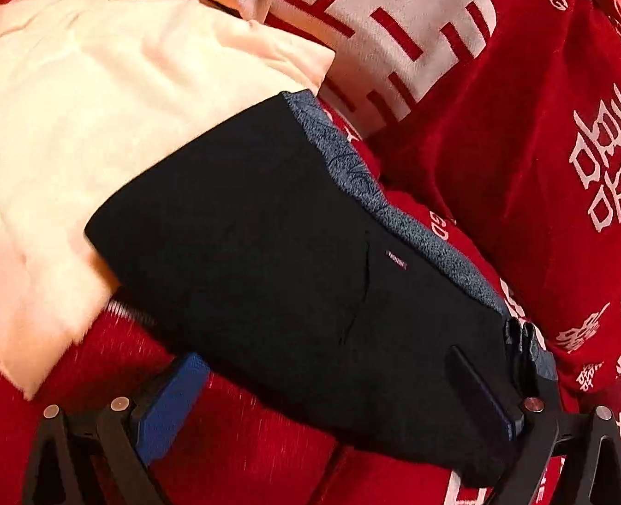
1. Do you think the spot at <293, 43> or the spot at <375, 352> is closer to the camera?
Of the spot at <375, 352> and the spot at <293, 43>, the one nearer the lens is the spot at <375, 352>.
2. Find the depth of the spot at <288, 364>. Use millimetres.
In camera coordinates, the spot at <288, 364> has a depth of 115 mm.
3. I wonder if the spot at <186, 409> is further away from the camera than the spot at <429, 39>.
No
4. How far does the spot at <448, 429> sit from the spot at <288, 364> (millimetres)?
The segment joining the spot at <288, 364> and the spot at <448, 429> has a length of 135 mm.
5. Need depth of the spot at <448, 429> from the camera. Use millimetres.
The spot at <448, 429> sits 153 mm from the camera.
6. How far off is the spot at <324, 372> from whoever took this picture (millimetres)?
The spot at <324, 372> has a depth from the camera of 125 mm.
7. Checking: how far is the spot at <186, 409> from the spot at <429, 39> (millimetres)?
The spot at <429, 39> lies at a distance from the spot at <186, 409> of about 401 mm.
